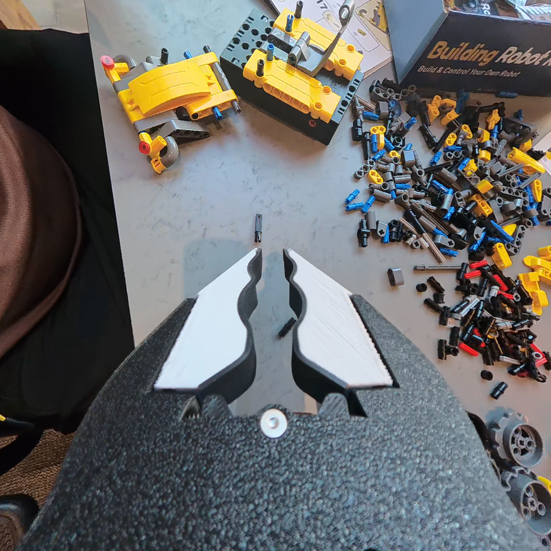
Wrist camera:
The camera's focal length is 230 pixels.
* **the surface at x=402, y=3 camera depth:** 21.0 centimetres.
* **camera-to-sub-assembly located at x=170, y=89 distance:** 16.1 centimetres.
* **depth to the block assembly located at x=292, y=80:** 17.2 centimetres.
* **the surface at x=105, y=363 depth from viewpoint:** 22.9 centimetres.
* **the surface at x=466, y=102 range from camera:** 22.9 centimetres.
